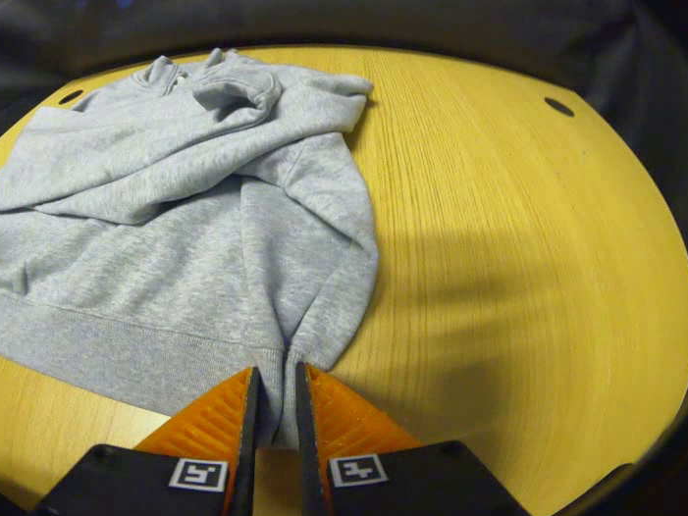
| depth reading for the surface at (30, 216) | 17.6 cm. |
| the surface at (401, 297)-the surface at (246, 438) closer to camera | The surface at (246, 438). |
| the surface at (347, 446) depth value | 8.3 cm. |
| range to the surface at (74, 325) | 13.7 cm. |
| the surface at (376, 247) distance to camera | 18.7 cm. |
